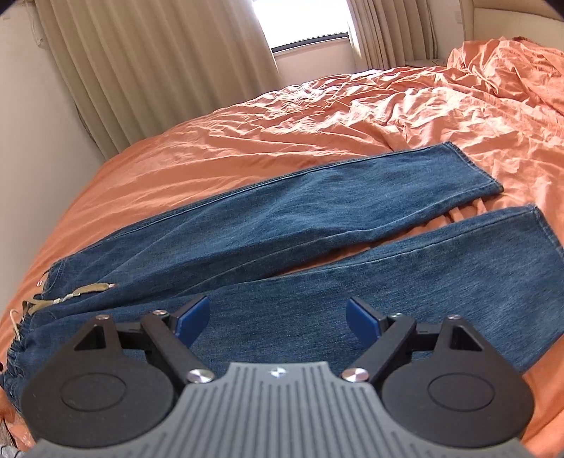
Prompt: What's nearer the camera in this picture, the bed @ (x=317, y=116) or pixel (x=211, y=354)?
[1] the bed @ (x=317, y=116)
[2] pixel (x=211, y=354)
Response: [2] pixel (x=211, y=354)

Prompt: Which of pixel (x=222, y=233) and the pants @ (x=317, y=225) is at the front, depth-wise?
[1] the pants @ (x=317, y=225)
[2] pixel (x=222, y=233)
Response: [1] the pants @ (x=317, y=225)

Prompt: what is distance of pixel (x=306, y=249) to the camera
[1] 149 millimetres
[2] 71 millimetres
[3] 33 millimetres
[4] 316 millimetres
Response: [4] 316 millimetres

Prompt: distance camera pixel (x=466, y=197)
[1] 294 millimetres
[2] 418 millimetres
[3] 207 millimetres
Response: [1] 294 millimetres

Prompt: What's the camera's distance to pixel (x=133, y=219)?
[1] 525 millimetres
[2] 274 millimetres
Response: [1] 525 millimetres

Prompt: What's the camera depth reading for pixel (x=378, y=223)?
[1] 1136 millimetres
[2] 605 millimetres
[3] 322 millimetres
Response: [3] 322 millimetres

Prompt: Looking at this photo, what's the depth of pixel (x=220, y=115)?
[1] 332 millimetres
[2] 567 millimetres
[3] 967 millimetres
Response: [3] 967 millimetres

